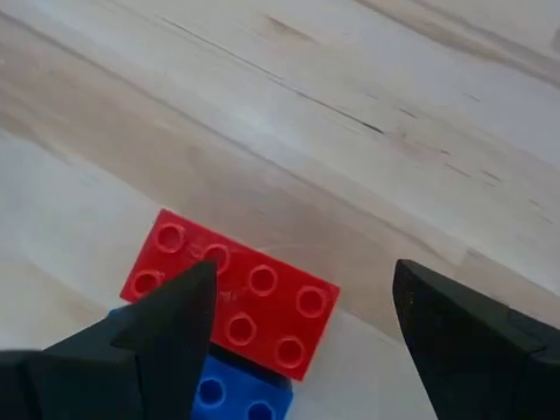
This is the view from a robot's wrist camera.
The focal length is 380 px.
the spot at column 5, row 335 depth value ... 13.4 centimetres
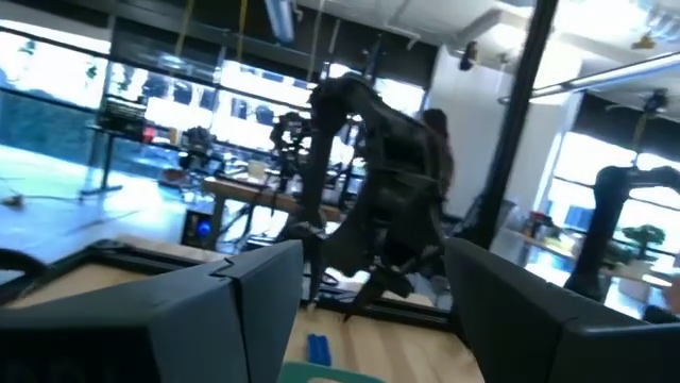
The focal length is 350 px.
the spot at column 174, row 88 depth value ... 412.6 centimetres
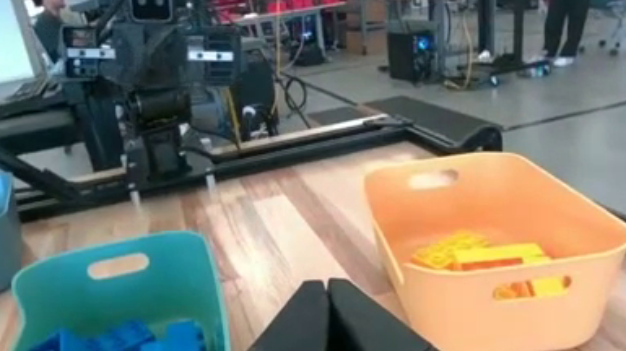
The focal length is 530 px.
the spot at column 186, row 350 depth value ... 33.6 centimetres
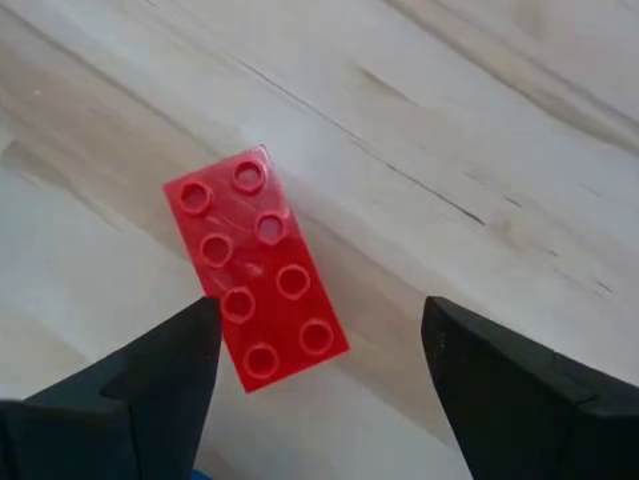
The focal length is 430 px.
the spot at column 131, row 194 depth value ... 13.7 centimetres
